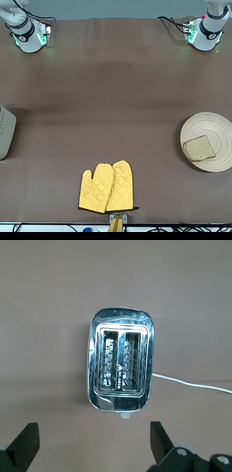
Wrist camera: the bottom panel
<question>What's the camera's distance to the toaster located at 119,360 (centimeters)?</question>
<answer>Depth: 44.2 centimeters.</answer>
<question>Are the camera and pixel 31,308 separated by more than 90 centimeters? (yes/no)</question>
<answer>no</answer>
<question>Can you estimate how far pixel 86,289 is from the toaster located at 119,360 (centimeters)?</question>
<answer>Just about 30.3 centimeters.</answer>
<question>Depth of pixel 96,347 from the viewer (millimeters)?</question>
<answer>I'd estimate 438 millimeters.</answer>
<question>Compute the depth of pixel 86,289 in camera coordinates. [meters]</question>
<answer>0.610 meters or so.</answer>
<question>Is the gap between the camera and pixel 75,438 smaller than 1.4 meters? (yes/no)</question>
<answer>yes</answer>
